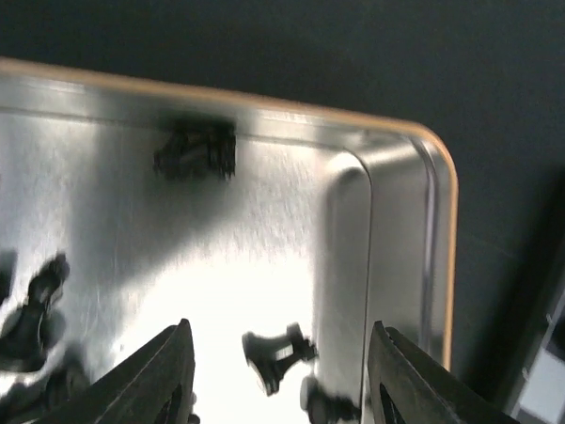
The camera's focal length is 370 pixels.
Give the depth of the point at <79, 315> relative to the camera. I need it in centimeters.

~13.6 centimeters.

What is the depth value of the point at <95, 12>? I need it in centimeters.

~14.0 centimeters.

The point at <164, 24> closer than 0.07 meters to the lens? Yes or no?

No.

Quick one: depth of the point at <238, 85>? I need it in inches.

~6.2 inches.

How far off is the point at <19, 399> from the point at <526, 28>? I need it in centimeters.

~29.9 centimeters.

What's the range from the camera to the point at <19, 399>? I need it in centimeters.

~12.7 centimeters.

